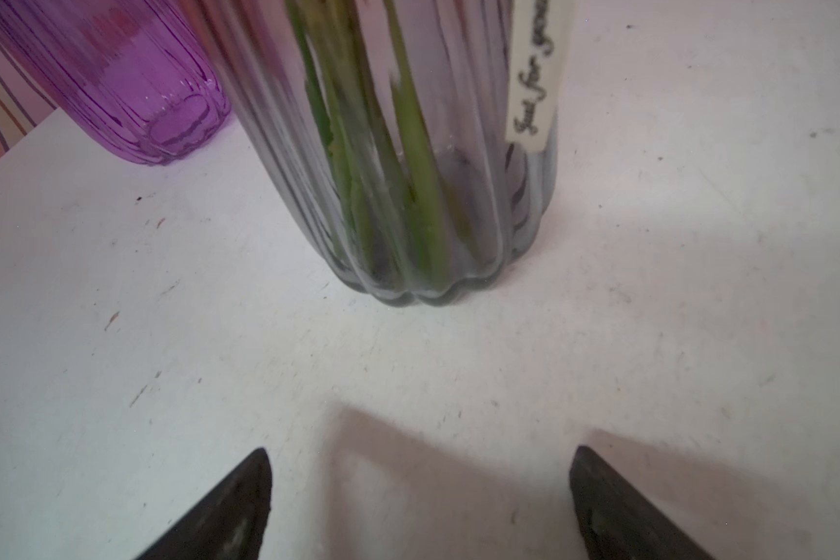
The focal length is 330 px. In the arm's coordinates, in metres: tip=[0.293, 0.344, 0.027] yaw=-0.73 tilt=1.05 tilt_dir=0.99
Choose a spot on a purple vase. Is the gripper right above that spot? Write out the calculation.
Purple vase: pixel (107, 47)
Spot straight below the gripper: (424, 469)
Offset right in the image ≈ -0.164 m
Offset up in the image ≈ 0.203 m
Image right, in the arm's axes = (cos(yaw), sin(yaw)) = (cos(-0.73), sin(-0.73)) = (0.745, -0.667)
Image up, in the arm's axes = (-sin(yaw), cos(yaw)) = (0.667, 0.745)
Move = offset right × image right + offset up × image up = -0.164 × (0.745, -0.667) + 0.203 × (0.667, 0.745) = (0.013, 0.261) m
Goal = tip + move = (0.293, 0.344) + (0.013, 0.261) = (0.306, 0.605) m
Length of the move = √(0.013² + 0.261²) = 0.261 m
Lined up (within 0.02 m)? 0.261 ≥ 0.02, so no
